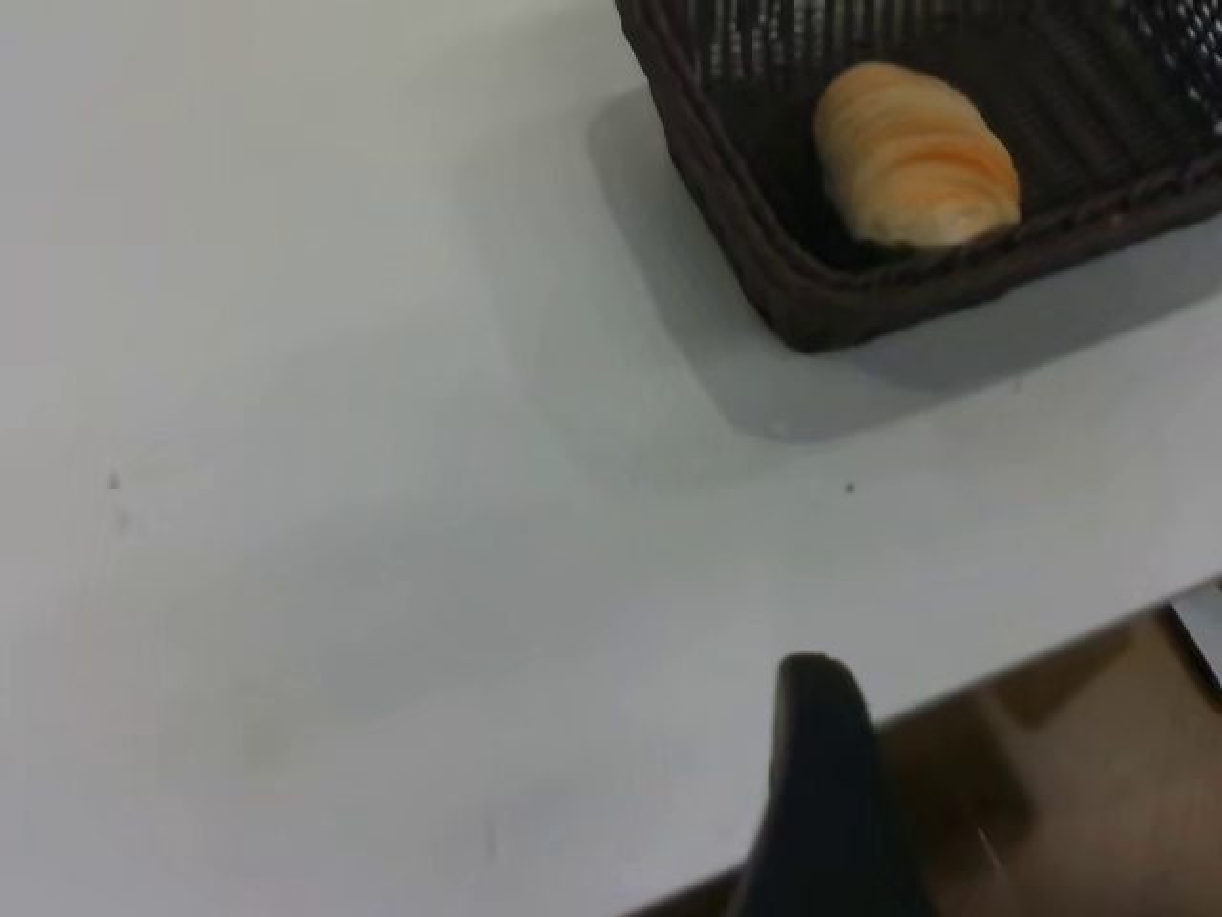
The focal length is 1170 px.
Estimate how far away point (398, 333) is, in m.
0.512
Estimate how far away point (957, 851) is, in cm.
123.8
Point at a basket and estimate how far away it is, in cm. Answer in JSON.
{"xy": [766, 251], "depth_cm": 41.2}
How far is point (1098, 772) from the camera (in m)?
1.272
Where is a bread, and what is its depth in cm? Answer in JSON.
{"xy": [913, 157], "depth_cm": 46.4}
